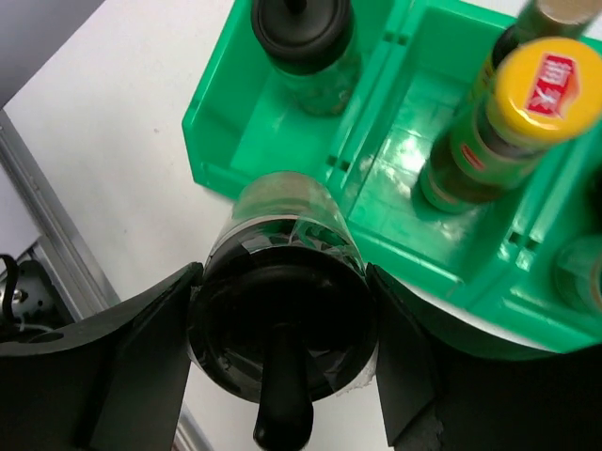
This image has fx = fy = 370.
which of pixel (210,209) and pixel (71,19) does the camera see from farther away Answer: pixel (71,19)
which of pixel (348,35) and pixel (25,239) does the camera see from farther away Answer: pixel (25,239)
which of pixel (169,95) and pixel (356,194) does the camera see from farther away Answer: pixel (169,95)
How far is pixel (379,307) from me, looking through this camera in centimeters? Round it. Digits only. Answer: 12
what's the real distance pixel (356,194) to pixel (210,209)
Report lengths in centimeters. Round it. Digits only. Answer: 14
Work out how far pixel (348,35) is from pixel (169,95). Report lengths in centimeters. Round it. Digits only. Answer: 21
